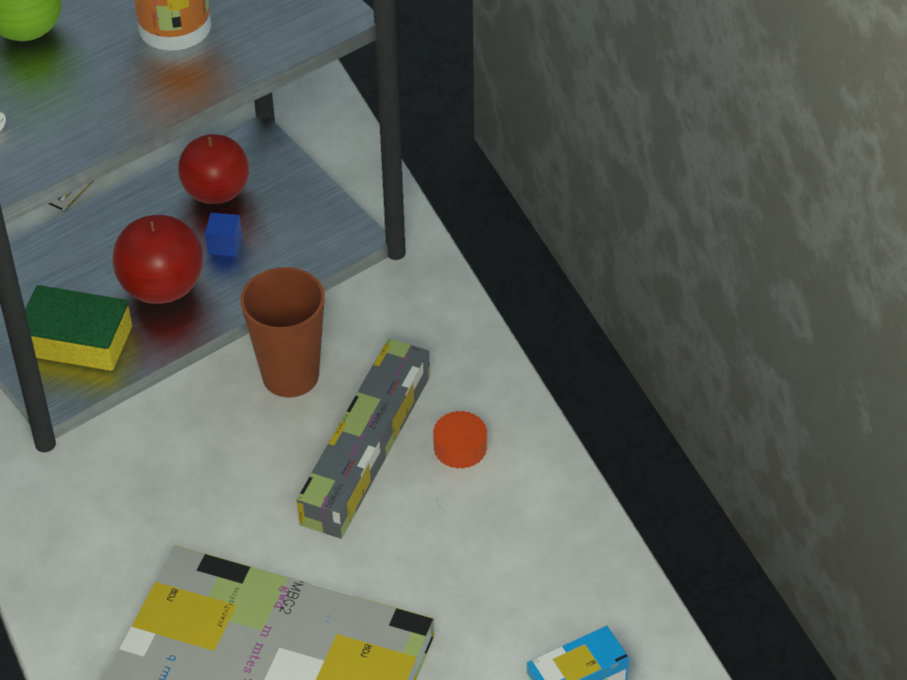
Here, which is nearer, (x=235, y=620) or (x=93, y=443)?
(x=235, y=620)

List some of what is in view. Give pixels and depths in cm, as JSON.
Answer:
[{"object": "cup", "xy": [285, 328], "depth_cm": 198.9}, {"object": "block", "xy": [223, 234], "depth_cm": 215.0}]

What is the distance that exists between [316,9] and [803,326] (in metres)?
0.67

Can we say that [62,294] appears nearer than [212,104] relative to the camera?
No

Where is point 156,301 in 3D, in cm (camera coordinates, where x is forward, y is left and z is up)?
(210.4, 27.4, 3.5)

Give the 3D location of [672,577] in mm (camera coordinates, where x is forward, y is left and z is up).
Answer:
(2691, -258, -281)

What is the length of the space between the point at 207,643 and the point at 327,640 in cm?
9.8

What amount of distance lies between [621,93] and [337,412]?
2.364 feet

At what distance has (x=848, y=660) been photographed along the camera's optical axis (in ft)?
8.35

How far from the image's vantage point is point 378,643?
1867 millimetres

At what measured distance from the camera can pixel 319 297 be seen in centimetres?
202.4

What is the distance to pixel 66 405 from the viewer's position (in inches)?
80.77

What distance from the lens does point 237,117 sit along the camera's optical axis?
2320mm

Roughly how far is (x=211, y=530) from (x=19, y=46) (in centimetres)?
44.8

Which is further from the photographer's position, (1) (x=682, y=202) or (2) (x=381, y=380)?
(1) (x=682, y=202)

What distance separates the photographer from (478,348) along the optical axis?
6.928ft

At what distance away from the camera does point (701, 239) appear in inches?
99.97

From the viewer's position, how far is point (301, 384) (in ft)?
6.77
